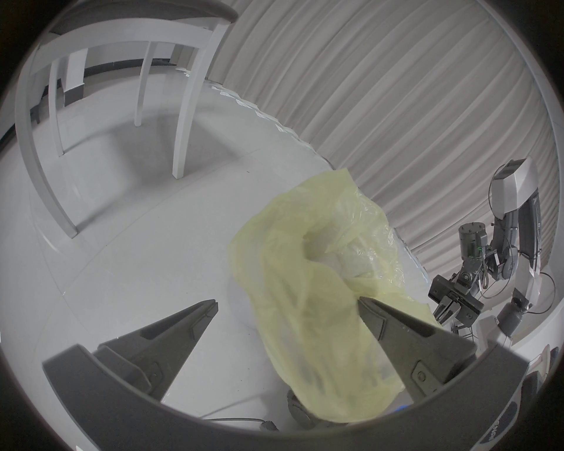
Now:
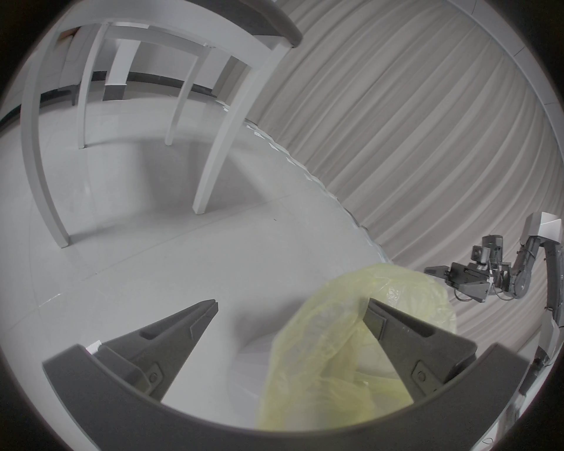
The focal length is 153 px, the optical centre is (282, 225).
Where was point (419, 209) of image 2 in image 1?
[393, 151]
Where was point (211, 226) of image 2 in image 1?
[191, 186]
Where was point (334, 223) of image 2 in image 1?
[309, 169]
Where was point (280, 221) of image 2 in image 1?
[254, 172]
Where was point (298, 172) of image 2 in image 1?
[269, 125]
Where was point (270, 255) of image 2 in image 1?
[247, 201]
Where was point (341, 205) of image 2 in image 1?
[316, 153]
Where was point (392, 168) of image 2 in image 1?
[363, 112]
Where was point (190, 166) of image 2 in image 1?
[162, 139]
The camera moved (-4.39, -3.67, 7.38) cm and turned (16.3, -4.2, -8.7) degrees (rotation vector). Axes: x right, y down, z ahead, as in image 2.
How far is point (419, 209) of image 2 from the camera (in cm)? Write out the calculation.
In image 1: (393, 151)
Lens distortion: too large to triangulate
Depth by eye ≈ 88.4 cm
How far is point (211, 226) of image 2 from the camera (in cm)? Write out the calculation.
In image 1: (191, 186)
Lens distortion: too large to triangulate
Depth by eye ≈ 38.0 cm
